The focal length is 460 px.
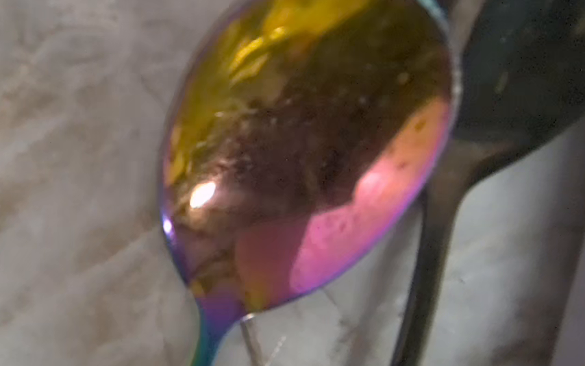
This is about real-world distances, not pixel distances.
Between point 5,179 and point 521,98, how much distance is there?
0.279 ft

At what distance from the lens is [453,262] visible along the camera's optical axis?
0.096 m

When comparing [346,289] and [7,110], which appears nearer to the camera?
[7,110]

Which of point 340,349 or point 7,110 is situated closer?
point 7,110

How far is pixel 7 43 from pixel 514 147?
3.31 inches

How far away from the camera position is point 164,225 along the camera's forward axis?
75mm

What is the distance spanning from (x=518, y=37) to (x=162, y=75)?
54mm

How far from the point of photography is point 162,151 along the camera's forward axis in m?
0.073

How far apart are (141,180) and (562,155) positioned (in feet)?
0.241

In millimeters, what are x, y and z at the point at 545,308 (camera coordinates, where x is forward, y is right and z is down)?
(102, 45, 22)

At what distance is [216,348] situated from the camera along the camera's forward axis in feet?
0.272

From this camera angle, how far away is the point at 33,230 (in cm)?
7.5

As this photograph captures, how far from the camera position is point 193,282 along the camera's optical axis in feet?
0.250

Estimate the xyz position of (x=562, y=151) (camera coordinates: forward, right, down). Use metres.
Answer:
(0.097, 0.044, -0.005)

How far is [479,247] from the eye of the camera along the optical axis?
0.317ft

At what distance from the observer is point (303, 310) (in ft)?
0.297

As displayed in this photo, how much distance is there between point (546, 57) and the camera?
8.4cm

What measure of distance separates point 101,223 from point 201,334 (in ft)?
0.087

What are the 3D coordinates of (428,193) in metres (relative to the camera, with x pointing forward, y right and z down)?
(0.086, 0.021, 0.002)
